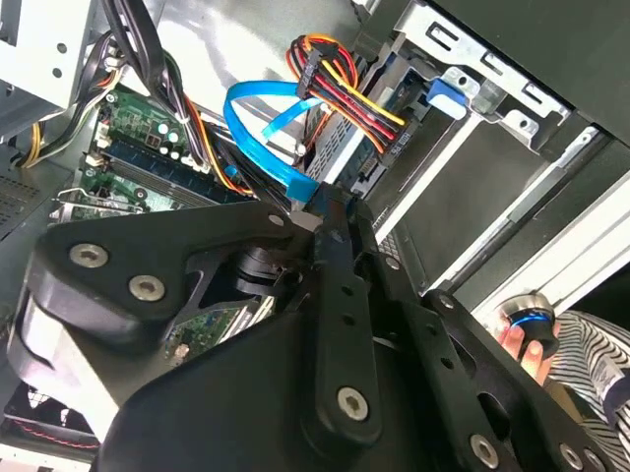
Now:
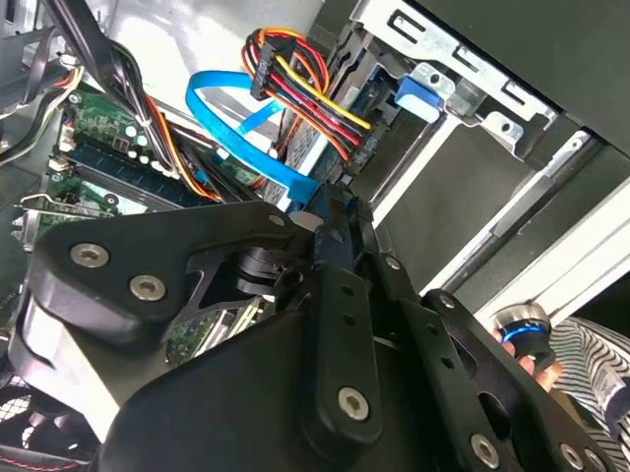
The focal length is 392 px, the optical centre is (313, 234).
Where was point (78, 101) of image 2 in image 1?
[114, 101]
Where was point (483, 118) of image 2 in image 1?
[503, 116]
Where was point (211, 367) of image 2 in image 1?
on the gripper
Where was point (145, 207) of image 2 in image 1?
[172, 201]
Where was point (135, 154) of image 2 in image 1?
[166, 150]
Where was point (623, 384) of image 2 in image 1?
[622, 375]
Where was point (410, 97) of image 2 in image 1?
[442, 97]
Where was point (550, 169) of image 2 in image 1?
[563, 161]
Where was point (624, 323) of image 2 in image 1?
[623, 315]
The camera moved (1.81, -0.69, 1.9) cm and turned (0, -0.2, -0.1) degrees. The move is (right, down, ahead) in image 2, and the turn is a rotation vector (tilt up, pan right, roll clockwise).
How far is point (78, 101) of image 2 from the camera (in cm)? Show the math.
Match in image 1: (114, 101)
Lens distortion: small
With the camera's turn undone = (114, 101) rotated by (0, 0.2, 0.1) degrees = (116, 101)
Disparity in x = 116 − 78 = 38 px
Pixels from centre = 116 − 313 = -197 px
Depth = (focal length × move right − pixels from centre × move ahead) ÷ disparity = (392 × 1.81 − (-197) × 1.9) ÷ 38 = (709.52 − (-374.3)) ÷ 38 = 1083.82 ÷ 38 = 28.5 cm
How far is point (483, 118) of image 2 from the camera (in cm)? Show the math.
Match in image 1: (503, 116)
Lens distortion: small
With the camera's turn undone = (503, 116) rotated by (0, 0.2, 0.1) degrees = (505, 116)
Disparity in x = 505 − 483 = 22 px
Pixels from centre = 505 − 313 = 192 px
Depth = (focal length × move right − pixels from centre × move ahead) ÷ disparity = (392 × 1.81 − 192 × 1.9) ÷ 22 = (709.52 − 364.8) ÷ 22 = 344.72 ÷ 22 = 15.7 cm
